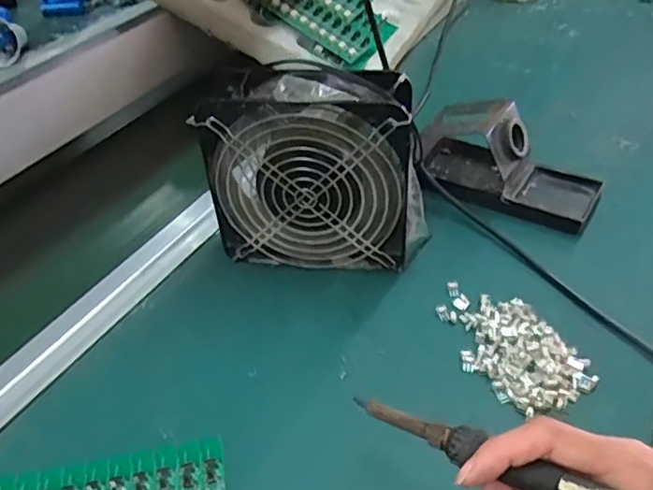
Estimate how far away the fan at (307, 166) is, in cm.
46.0
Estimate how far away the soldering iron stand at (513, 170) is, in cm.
52.9
